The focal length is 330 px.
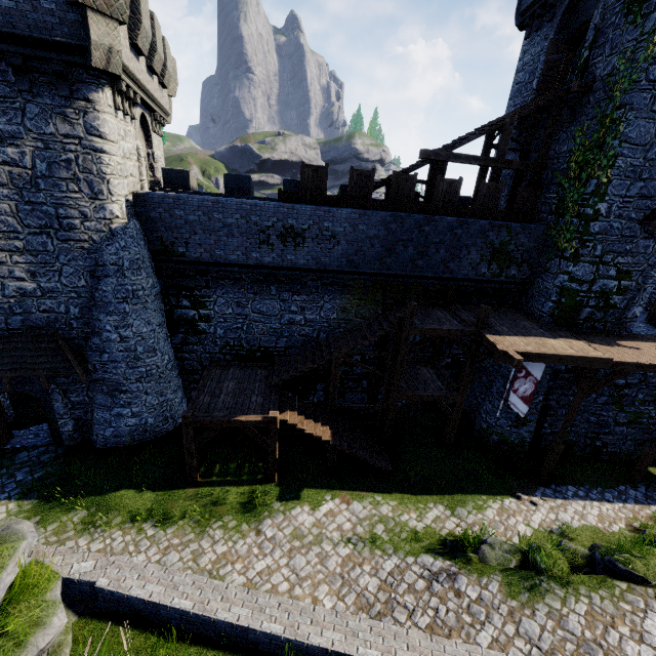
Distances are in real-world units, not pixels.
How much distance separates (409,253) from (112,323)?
1252 cm

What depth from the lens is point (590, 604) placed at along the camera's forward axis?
8516 millimetres

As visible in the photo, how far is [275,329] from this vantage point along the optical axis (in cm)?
1612

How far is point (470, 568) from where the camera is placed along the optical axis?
976 centimetres

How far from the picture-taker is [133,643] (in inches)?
202

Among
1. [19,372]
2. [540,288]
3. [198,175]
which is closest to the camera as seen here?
[19,372]

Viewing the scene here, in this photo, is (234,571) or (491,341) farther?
(491,341)

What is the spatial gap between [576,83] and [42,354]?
23.1 meters

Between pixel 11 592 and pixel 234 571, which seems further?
pixel 234 571

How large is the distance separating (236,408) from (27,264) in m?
8.87

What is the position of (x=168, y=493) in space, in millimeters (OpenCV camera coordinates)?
(-5873, 6100, 12086)

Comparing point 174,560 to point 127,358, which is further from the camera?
point 127,358

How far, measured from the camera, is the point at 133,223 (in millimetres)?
12344

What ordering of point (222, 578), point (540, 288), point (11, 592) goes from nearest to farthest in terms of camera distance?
point (11, 592) → point (222, 578) → point (540, 288)

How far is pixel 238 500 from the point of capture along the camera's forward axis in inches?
477

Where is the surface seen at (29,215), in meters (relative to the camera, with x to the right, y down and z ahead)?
(-10.01, -3.76, 10.98)

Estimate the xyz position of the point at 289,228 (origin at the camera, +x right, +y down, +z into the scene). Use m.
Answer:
(-1.62, -4.22, 13.84)

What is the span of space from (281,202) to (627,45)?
538 inches

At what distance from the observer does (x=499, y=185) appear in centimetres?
1483

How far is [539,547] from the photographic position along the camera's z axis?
10.0 m

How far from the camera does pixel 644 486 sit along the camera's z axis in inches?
558

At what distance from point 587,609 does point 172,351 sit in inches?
653

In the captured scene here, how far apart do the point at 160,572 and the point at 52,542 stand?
811 centimetres
